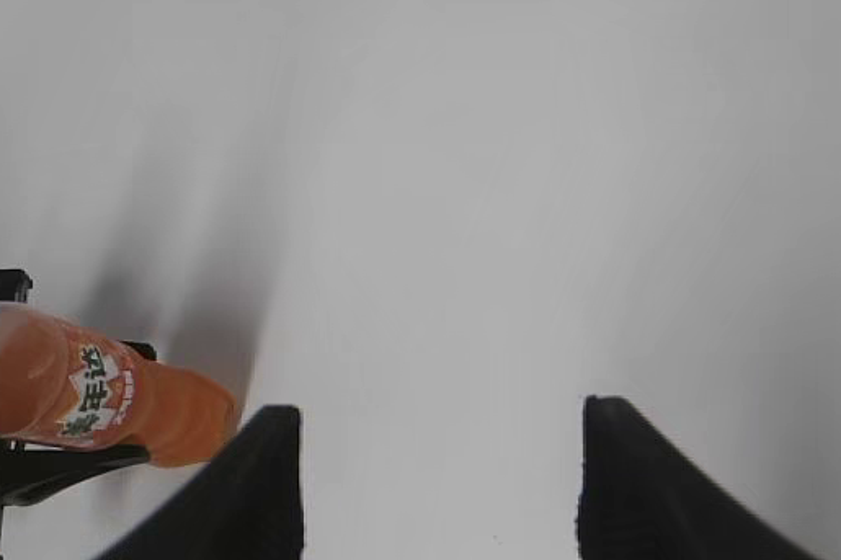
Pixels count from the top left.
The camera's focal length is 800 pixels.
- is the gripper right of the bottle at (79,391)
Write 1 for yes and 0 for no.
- 1
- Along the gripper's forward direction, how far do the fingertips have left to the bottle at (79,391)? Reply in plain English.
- It's 23.0 cm.
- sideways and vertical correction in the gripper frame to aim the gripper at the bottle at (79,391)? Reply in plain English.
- You'd move 16.6 cm to the left and 12.3 cm down.
